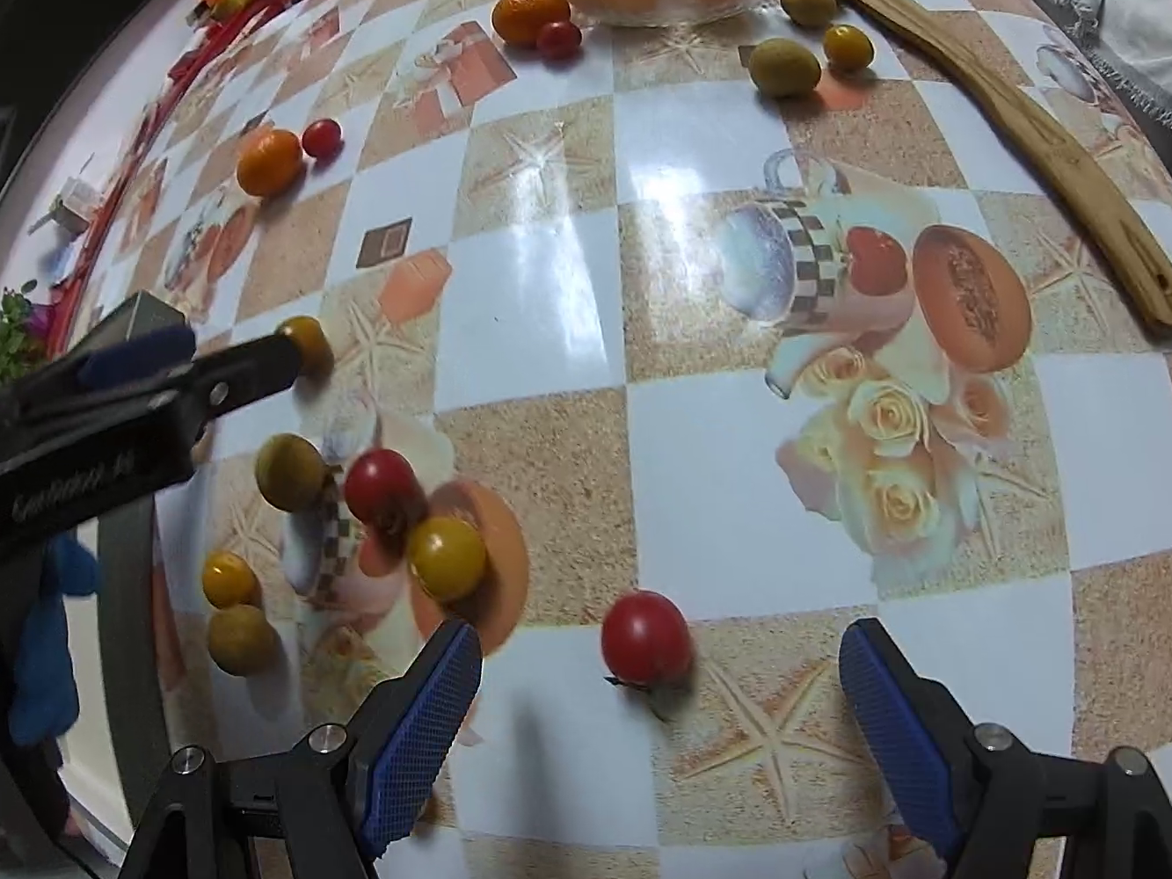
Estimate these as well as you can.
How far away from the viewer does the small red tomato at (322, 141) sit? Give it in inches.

7.6 inches.

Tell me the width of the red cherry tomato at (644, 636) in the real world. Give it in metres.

0.021 metres.

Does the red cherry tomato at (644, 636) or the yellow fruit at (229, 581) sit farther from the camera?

The yellow fruit.

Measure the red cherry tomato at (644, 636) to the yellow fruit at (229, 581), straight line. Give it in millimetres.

152 millimetres.

